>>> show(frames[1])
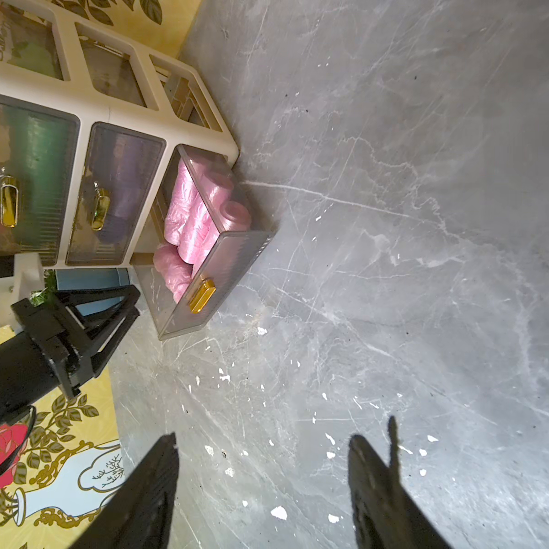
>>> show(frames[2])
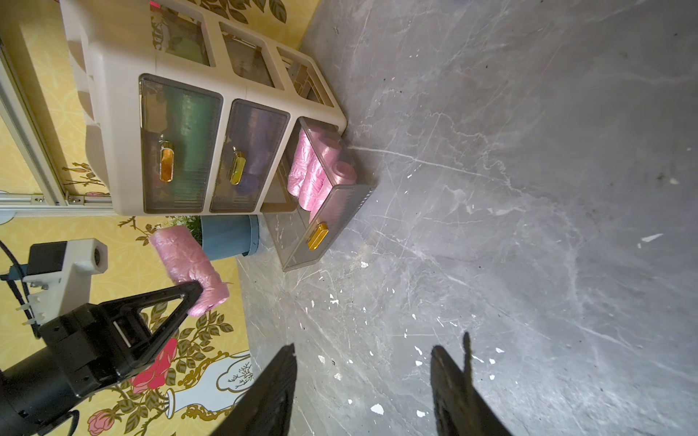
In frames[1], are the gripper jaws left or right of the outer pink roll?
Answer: right
